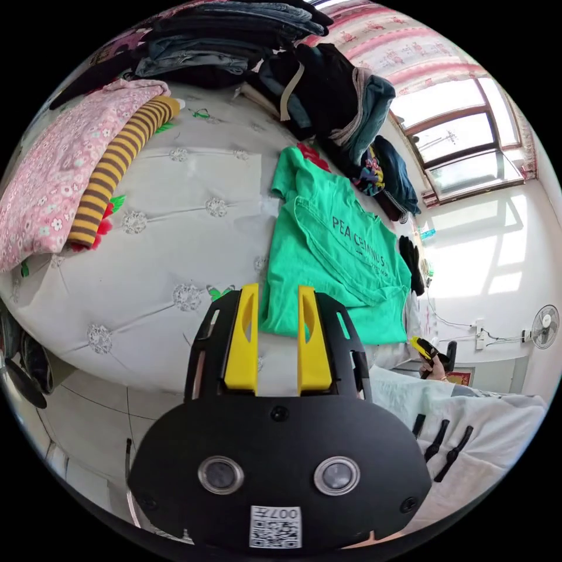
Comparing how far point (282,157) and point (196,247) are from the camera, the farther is point (282,157).
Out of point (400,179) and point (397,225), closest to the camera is point (400,179).
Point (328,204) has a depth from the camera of 369 mm.
